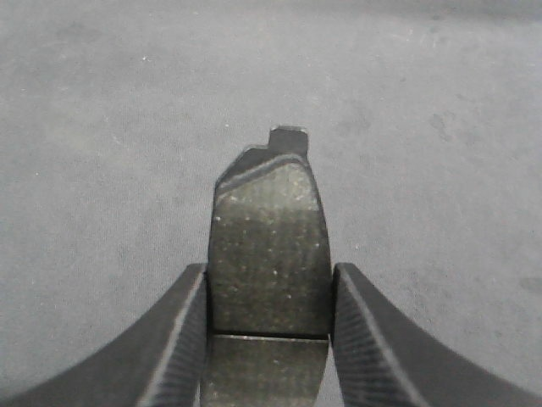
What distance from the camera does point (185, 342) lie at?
90mm

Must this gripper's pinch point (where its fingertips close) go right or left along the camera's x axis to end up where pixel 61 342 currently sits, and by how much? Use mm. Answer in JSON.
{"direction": "left", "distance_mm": 184}

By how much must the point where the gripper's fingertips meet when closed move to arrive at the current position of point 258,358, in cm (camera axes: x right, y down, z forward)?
(-0.4, 1.8, 0.0)

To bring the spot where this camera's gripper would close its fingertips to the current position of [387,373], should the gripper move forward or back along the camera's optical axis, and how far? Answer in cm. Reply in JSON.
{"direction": "back", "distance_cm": 4.9}

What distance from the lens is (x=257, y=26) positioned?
0.601 m

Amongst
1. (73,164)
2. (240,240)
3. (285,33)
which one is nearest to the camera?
(240,240)

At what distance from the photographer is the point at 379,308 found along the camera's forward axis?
0.093m

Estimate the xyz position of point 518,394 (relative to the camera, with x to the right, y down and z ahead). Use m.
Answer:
(0.036, 0.030, 0.062)

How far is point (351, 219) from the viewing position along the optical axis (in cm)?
43.0

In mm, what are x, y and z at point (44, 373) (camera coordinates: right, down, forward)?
(-192, 154, 358)

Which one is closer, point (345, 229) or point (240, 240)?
point (240, 240)

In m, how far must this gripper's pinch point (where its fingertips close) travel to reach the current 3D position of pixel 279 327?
0.009

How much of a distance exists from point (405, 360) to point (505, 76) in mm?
573

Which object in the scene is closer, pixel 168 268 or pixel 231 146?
pixel 168 268

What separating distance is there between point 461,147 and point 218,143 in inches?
10.92

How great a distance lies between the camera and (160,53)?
57.0 cm

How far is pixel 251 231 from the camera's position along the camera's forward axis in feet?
0.384

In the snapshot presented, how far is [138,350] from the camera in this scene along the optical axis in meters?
0.076

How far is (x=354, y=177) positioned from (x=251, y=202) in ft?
1.162

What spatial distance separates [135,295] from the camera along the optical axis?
1.285 ft

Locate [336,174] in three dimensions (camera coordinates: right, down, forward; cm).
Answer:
(7.2, -1.9, 46.0)

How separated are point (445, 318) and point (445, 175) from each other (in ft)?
0.514

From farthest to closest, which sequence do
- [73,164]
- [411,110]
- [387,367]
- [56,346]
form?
[411,110] → [73,164] → [56,346] → [387,367]

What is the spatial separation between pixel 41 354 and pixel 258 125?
1.035 feet

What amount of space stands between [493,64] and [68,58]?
22.15 inches

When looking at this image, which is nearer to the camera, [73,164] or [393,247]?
[393,247]

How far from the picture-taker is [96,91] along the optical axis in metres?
0.532
